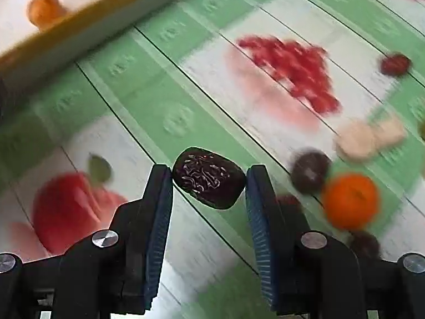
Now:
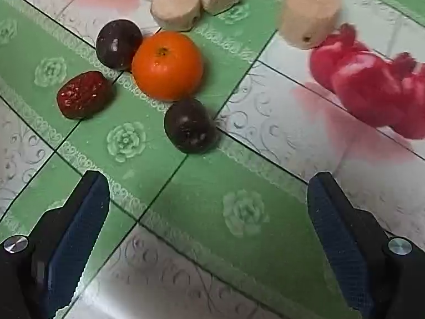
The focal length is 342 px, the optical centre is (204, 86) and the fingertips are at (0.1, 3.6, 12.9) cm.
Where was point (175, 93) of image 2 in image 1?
[352, 225]
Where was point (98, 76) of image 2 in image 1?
[294, 200]
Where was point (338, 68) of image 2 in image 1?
out of view
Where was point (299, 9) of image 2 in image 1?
out of view
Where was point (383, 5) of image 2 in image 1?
out of view
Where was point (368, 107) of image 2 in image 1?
out of view
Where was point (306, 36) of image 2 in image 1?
out of view
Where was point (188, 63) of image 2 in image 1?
[371, 205]
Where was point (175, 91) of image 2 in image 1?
[353, 224]
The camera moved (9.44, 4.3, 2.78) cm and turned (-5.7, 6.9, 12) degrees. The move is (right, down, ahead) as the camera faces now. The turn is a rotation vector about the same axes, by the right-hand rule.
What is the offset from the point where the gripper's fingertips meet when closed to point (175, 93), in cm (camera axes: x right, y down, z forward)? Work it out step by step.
Match in image 1: (352, 225)
Lens distortion: too large to triangulate
Depth by eye ≈ 16.1 cm
Right of the camera = (x - centre x) × depth / focal length = (175 - 204) × 16.1 / 342 = -1.4 cm
Down from the camera = (y - centre y) × depth / focal length = (93 - 86) × 16.1 / 342 = 0.3 cm
From the fingertips = (right, down, depth) - fingertips = (-1.4, 0.3, 16.1) - (0.1, 3.6, 12.9) = (-1.5, -3.3, 3.2) cm
Between the fingers? no
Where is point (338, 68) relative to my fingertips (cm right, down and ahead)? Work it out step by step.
Match in image 1: out of view, so can't triangulate
Depth by eye ≈ 18.3 cm
Right of the camera ≈ 7.6 cm
Down from the camera ≈ -1.0 cm
From the fingertips = (right, down, depth) - fingertips = (7.6, -1.0, 18.3) - (0.1, 3.6, 12.9) = (7.5, -4.6, 5.4) cm
Between the fingers? no
